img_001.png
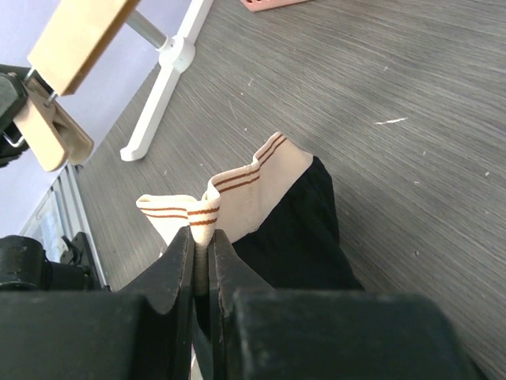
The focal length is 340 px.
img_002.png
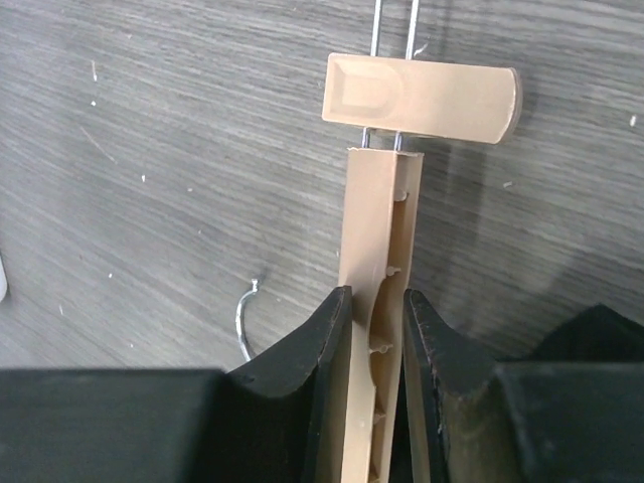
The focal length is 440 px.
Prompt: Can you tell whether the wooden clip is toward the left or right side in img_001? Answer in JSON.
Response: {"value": "left"}

